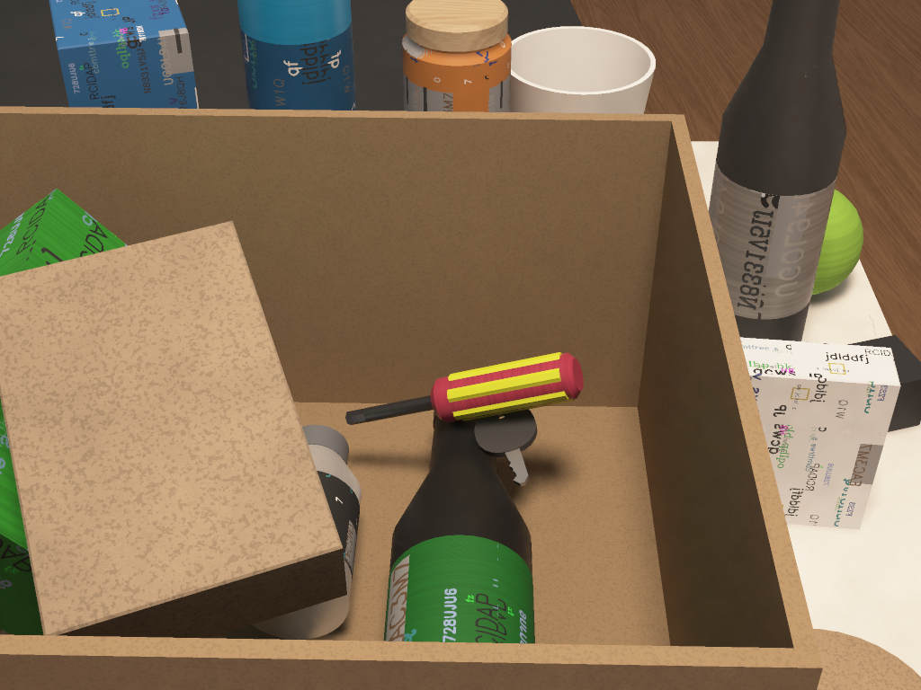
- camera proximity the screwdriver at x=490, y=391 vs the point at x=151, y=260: The point at x=151, y=260
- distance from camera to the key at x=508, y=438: 56.9 cm
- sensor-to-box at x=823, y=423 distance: 56.1 cm
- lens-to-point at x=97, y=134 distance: 56.9 cm
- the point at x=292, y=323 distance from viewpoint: 63.3 cm
